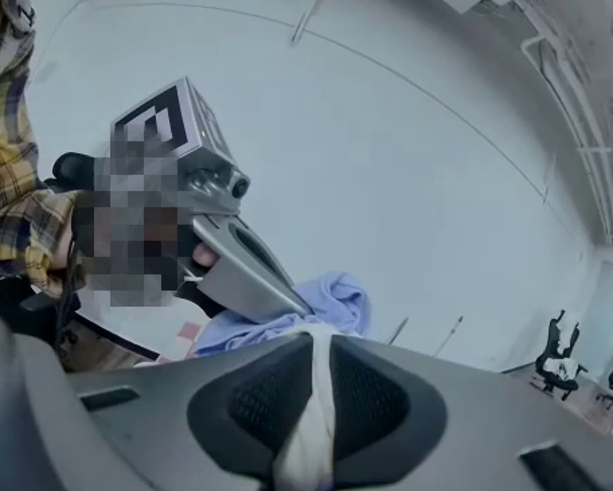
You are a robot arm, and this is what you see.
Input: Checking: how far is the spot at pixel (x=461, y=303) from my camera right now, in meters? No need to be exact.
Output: 1.27 m
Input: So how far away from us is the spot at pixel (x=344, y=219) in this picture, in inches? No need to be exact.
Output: 39 in
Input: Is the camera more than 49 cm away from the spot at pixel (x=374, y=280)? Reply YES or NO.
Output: YES
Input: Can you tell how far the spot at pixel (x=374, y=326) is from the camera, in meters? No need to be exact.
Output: 1.19 m
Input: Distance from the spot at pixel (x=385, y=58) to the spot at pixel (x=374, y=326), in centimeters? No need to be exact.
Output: 159 cm
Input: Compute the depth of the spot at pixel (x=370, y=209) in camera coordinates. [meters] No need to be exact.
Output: 1.00 m
